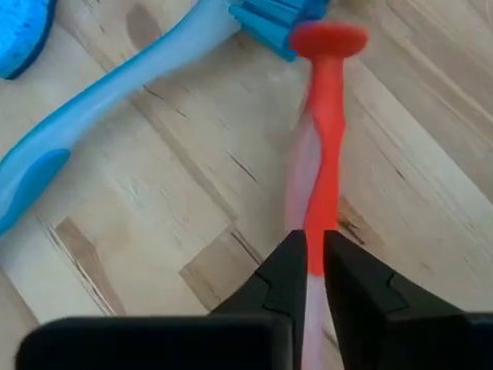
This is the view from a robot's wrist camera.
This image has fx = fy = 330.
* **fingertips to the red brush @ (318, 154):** 1.7 inches
